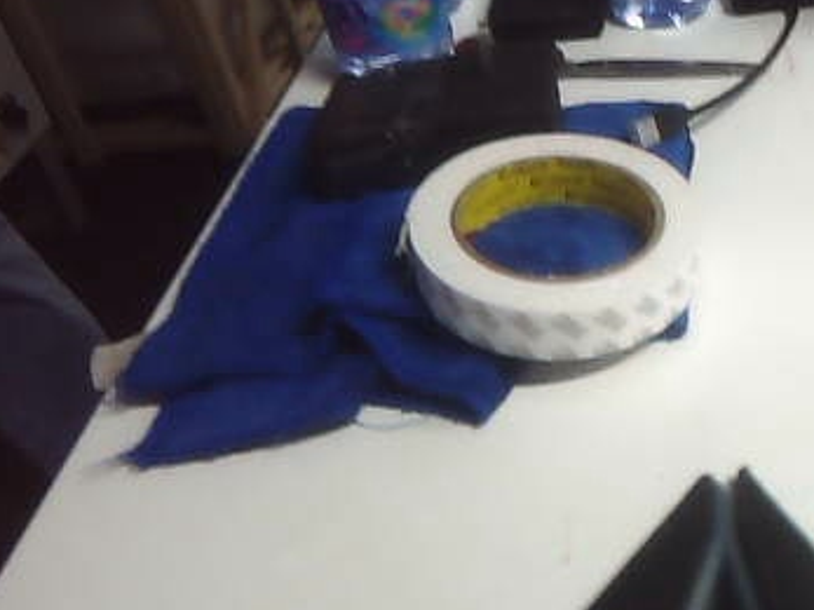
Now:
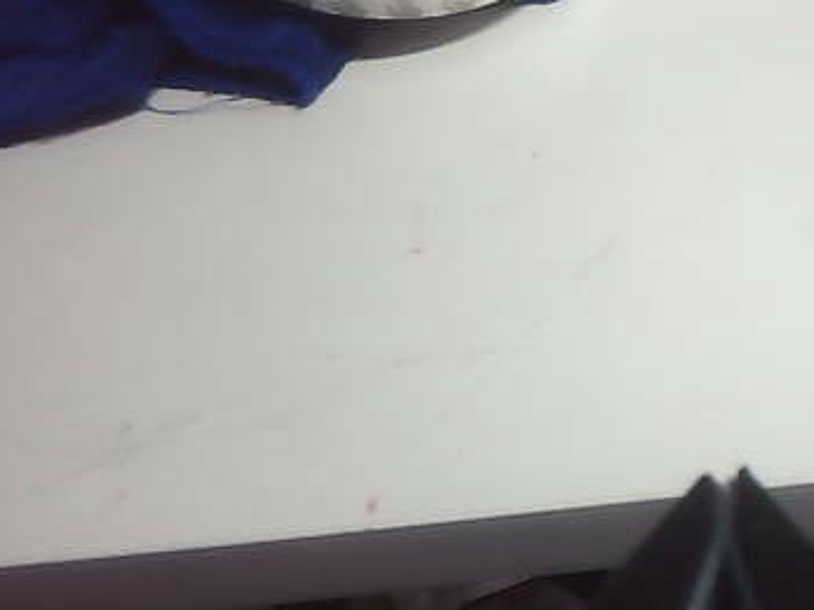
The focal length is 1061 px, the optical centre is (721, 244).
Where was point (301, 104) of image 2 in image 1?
[477, 424]
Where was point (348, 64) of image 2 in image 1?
[515, 389]
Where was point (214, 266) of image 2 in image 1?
[407, 566]
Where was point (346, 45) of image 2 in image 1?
[514, 374]
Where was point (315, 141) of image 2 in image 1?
[488, 458]
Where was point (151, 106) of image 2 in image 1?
[360, 421]
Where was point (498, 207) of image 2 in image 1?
[633, 523]
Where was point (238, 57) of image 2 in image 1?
[432, 386]
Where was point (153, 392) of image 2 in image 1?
out of view
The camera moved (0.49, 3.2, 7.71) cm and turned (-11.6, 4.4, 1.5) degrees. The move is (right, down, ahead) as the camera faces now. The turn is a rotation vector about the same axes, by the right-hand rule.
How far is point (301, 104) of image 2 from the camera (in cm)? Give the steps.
Match in image 1: (477, 424)
Lens distortion: small
With the camera's turn undone = (477, 424) rotated by (11.6, -4.4, -1.5) degrees = (395, 216)
Parallax in y = 216 - 104 = 112 px
Pixels from centre = 216 - 244 = -28 px
Depth = (focal length * move down - pixels from centre * move ahead) / parallax = (1061 * 3.2 - (-28) * 7.71) / 112 = (3395.2 - (-215.88)) / 112 = 3611.08 / 112 = 32.2 cm
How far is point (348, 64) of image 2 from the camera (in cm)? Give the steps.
Match in image 1: (515, 389)
Lens distortion: small
With the camera's turn undone = (515, 389) rotated by (11.6, -4.4, -1.5) degrees = (432, 180)
Parallax in y = 180 - 64 = 116 px
Pixels from centre = 180 - 244 = -64 px
Depth = (focal length * move down - pixels from centre * move ahead) / parallax = (1061 * 3.2 - (-64) * 7.71) / 116 = (3395.2 - (-493.44)) / 116 = 3888.64 / 116 = 33.5 cm
